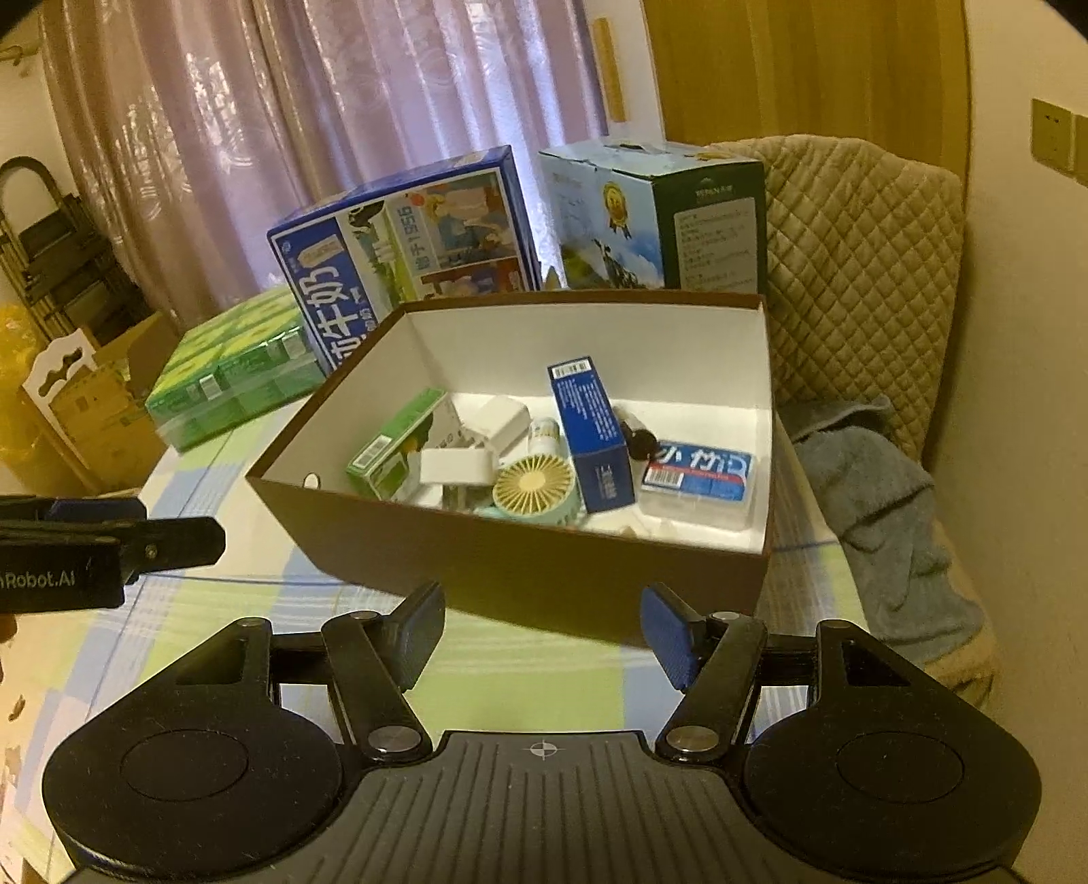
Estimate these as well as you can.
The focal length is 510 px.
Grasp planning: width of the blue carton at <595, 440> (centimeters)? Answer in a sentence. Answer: To grasp the blue carton at <595, 440>, the gripper must open about 4cm.
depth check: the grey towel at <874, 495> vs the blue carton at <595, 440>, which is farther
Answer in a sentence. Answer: Of the grey towel at <874, 495> and the blue carton at <595, 440>, the more distant from the viewpoint is the grey towel.
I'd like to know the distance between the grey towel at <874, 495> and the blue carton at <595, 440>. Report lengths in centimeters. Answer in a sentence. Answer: The grey towel at <874, 495> and the blue carton at <595, 440> sit about 45cm from each other.
